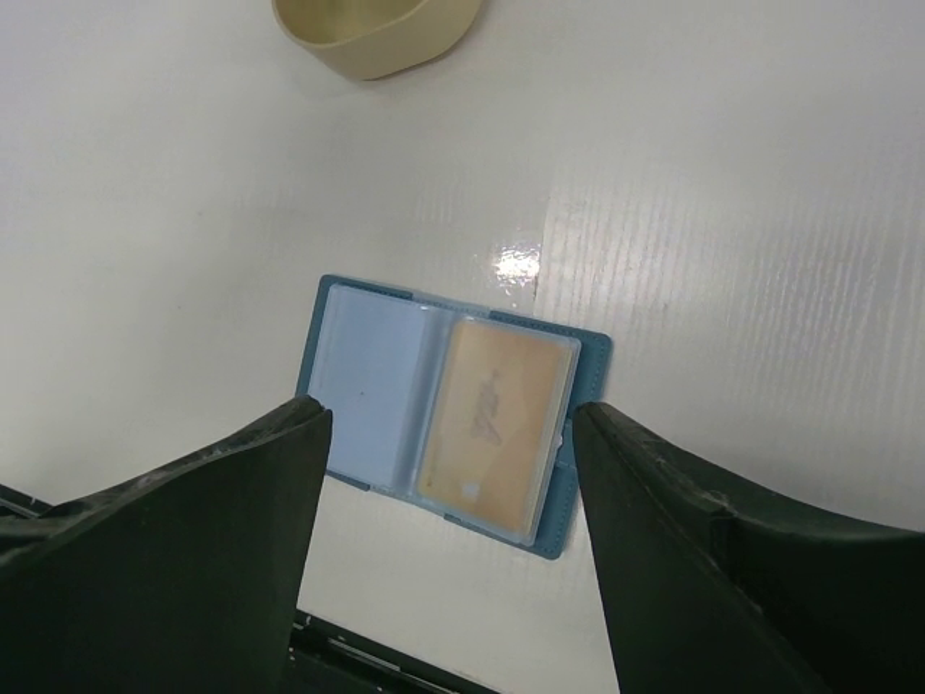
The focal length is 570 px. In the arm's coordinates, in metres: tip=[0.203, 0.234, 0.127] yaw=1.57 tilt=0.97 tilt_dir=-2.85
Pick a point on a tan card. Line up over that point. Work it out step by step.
Tan card: pixel (499, 418)
Spot straight below the gripper: (549, 394)
Offset right in the image ~ -0.024 m
Offset up in the image ~ -0.011 m
Image right, in the arm's axes = (cos(yaw), sin(yaw)) = (cos(1.57), sin(1.57)) = (0.001, 1.000)
Image up, in the arm's axes = (-sin(yaw), cos(yaw)) = (-1.000, 0.001)
Move = offset right * image right + offset up * image up = -0.024 * (0.001, 1.000) + (-0.011) * (-1.000, 0.001) = (0.011, -0.024) m
New position = tip + move = (0.203, 0.234) + (0.011, -0.024) = (0.214, 0.210) m
Distance to move = sqrt(0.011**2 + (-0.024)**2) = 0.026 m
Lined up already (within 0.02 m)? 0.026 >= 0.02, so no
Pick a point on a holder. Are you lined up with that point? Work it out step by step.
Holder: pixel (369, 383)
Spot straight below the gripper: (549, 394)
Offset right in the image ~ -0.096 m
Offset up in the image ~ 0.003 m
Image right, in the arm's axes = (cos(yaw), sin(yaw)) = (cos(1.57), sin(1.57)) = (0.001, 1.000)
Image up, in the arm's axes = (-sin(yaw), cos(yaw)) = (-1.000, 0.001)
Move = offset right * image right + offset up * image up = -0.096 * (0.001, 1.000) + 0.003 * (-1.000, 0.001) = (-0.003, -0.096) m
New position = tip + move = (0.203, 0.234) + (-0.003, -0.096) = (0.200, 0.138) m
Distance to move = sqrt((-0.003)**2 + (-0.096)**2) = 0.096 m
Lined up (within 0.02 m)? 0.096 >= 0.02, so no
